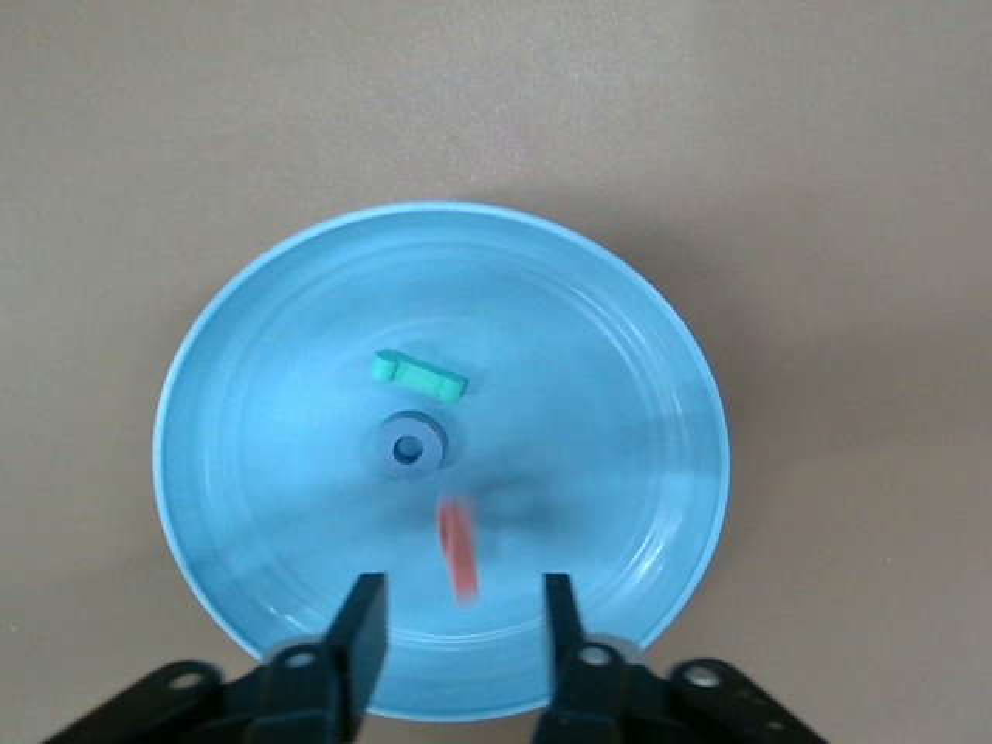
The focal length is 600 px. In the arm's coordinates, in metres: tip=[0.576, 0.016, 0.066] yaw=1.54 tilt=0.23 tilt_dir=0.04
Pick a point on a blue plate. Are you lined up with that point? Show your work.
Blue plate: pixel (279, 388)
Going straight down, the gripper lands at: (470, 489)
Error right in the image ≈ -0.065 m
Error up in the image ≈ 0.042 m
Image right, in the arm's axes = (cos(yaw), sin(yaw)) = (cos(1.54), sin(1.54)) = (0.031, 1.000)
Image up, in the arm's axes = (-sin(yaw), cos(yaw)) = (-1.000, 0.031)
Move = error right × image right + error up × image up = -0.065 × (0.031, 1.000) + 0.042 × (-1.000, 0.031) = (-0.044, -0.064) m
New position = tip + move = (0.576, 0.016) + (-0.044, -0.064) = (0.532, -0.048) m
Length of the move = √((-0.044)² + (-0.064)²) = 0.078 m
Lined up (within 0.02 m)? 0.078 ≥ 0.02, so no
